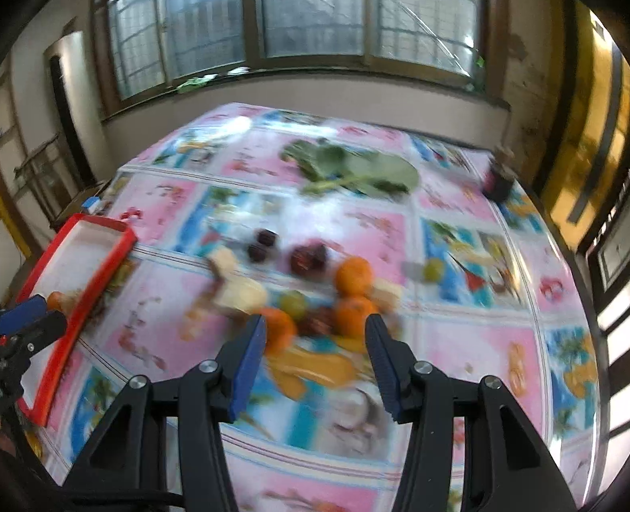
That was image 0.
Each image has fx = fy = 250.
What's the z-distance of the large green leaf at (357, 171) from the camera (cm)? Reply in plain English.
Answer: In camera coordinates, the large green leaf at (357, 171) has a depth of 34.8 centimetres.
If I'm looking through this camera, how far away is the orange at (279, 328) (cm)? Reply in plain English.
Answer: The z-distance from the camera to the orange at (279, 328) is 16.7 centimetres.
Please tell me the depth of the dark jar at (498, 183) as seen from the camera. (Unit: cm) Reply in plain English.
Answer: The dark jar at (498, 183) appears at a camera distance of 29.9 centimetres.
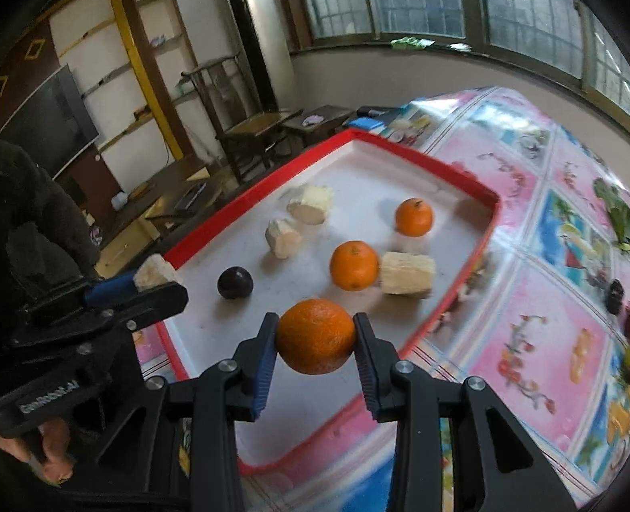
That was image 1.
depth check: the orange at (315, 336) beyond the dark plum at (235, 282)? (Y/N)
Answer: N
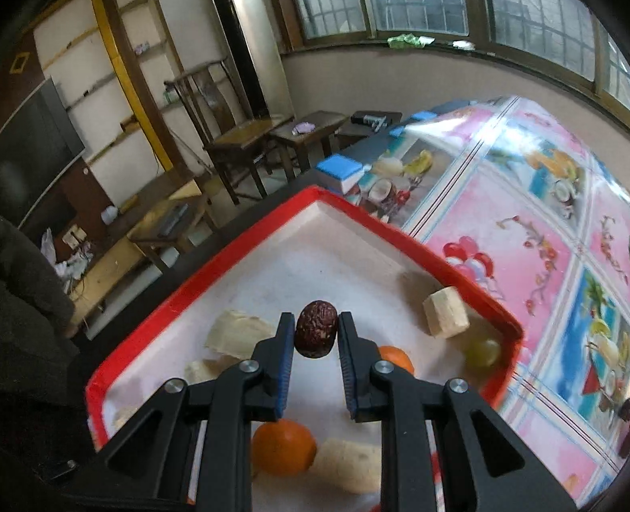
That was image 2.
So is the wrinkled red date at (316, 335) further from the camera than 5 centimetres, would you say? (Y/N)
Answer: Y
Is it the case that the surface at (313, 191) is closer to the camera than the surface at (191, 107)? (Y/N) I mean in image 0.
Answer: Y
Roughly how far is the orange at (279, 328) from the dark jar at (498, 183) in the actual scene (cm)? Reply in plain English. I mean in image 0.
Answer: The orange at (279, 328) and the dark jar at (498, 183) are 38.0 centimetres apart.
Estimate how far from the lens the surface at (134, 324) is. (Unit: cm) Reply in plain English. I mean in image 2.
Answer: The distance from the camera to the surface at (134, 324) is 20.3 centimetres.
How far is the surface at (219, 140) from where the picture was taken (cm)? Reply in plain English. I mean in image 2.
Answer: The distance between the lens and the surface at (219, 140) is 129.2 centimetres.
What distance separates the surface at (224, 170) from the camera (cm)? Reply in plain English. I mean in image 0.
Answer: The distance from the camera to the surface at (224, 170) comes out to 34.7 centimetres.
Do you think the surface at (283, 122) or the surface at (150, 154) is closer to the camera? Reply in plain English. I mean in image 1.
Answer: Of the surface at (150, 154) and the surface at (283, 122), the one nearer the lens is the surface at (283, 122).
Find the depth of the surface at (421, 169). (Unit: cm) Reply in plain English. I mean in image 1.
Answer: Along the camera's viewing axis, the surface at (421, 169) is 24.0 centimetres out.
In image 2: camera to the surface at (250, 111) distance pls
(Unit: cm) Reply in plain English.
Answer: The image puts the surface at (250, 111) at a depth of 146.0 centimetres.
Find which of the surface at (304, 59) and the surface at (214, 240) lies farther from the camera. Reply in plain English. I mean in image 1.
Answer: Depth comparison of the surface at (304, 59) and the surface at (214, 240): the farther is the surface at (304, 59).
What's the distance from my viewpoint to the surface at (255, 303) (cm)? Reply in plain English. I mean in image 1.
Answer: The scene depth at the surface at (255, 303) is 19.0 centimetres.
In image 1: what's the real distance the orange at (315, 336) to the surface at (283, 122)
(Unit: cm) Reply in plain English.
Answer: The vector from the orange at (315, 336) to the surface at (283, 122) has a length of 142.6 centimetres.
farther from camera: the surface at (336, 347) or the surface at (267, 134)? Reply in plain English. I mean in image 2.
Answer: Comparing how far the surface at (336, 347) and the surface at (267, 134) are from the camera, the farther is the surface at (267, 134).
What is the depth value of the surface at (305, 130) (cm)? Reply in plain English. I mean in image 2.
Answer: Seen from the camera, the surface at (305, 130) lies at a depth of 107.3 centimetres.
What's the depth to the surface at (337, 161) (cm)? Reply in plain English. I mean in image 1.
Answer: In camera coordinates, the surface at (337, 161) has a depth of 28.8 centimetres.
